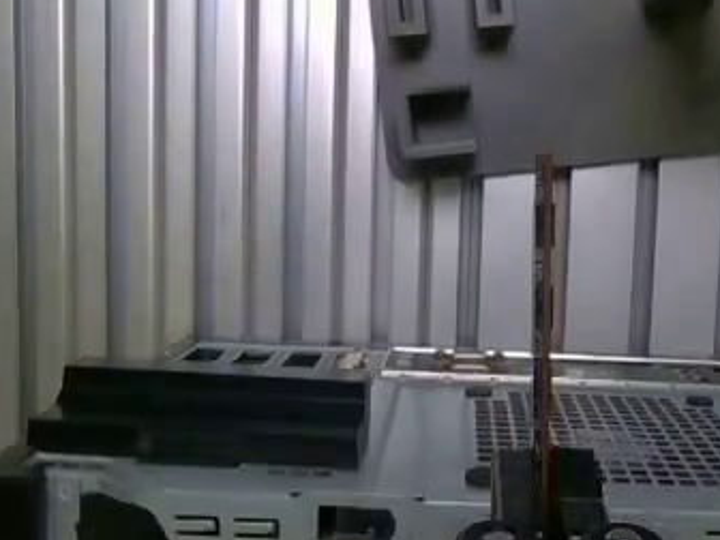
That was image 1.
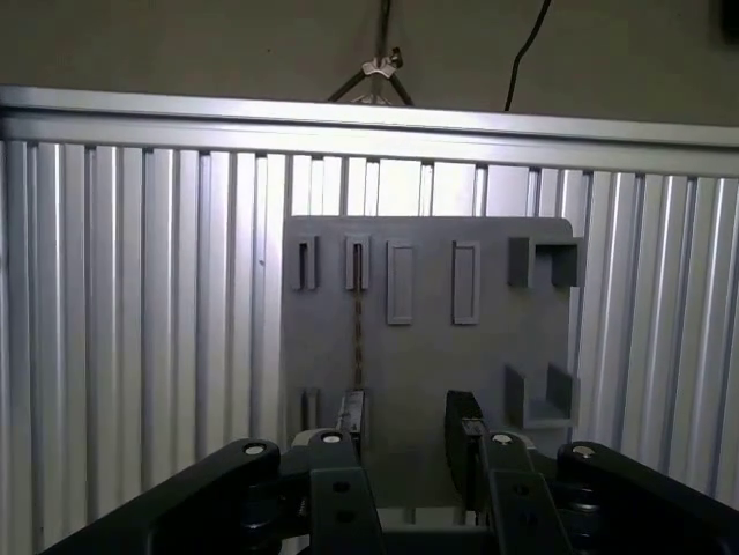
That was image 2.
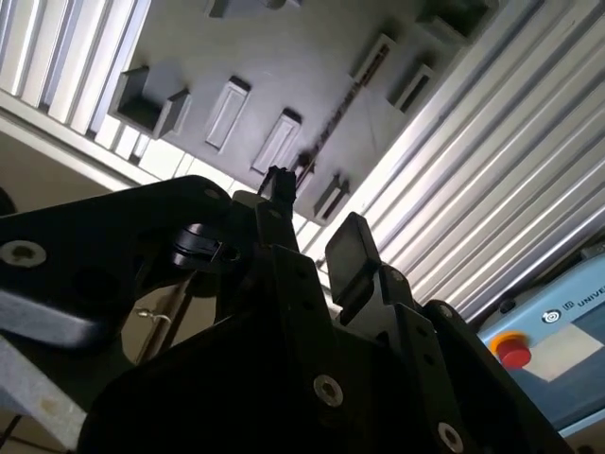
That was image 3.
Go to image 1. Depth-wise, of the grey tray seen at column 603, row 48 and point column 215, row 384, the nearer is point column 215, row 384.
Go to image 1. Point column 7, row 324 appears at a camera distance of 40.0 cm.
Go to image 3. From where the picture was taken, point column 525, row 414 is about 8.0 cm away.
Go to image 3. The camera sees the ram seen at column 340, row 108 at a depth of 29.4 cm.
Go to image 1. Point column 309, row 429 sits 23.9 cm from the camera.
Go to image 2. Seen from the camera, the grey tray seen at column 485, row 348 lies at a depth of 33.0 cm.
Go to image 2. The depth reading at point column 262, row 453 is 10.3 cm.
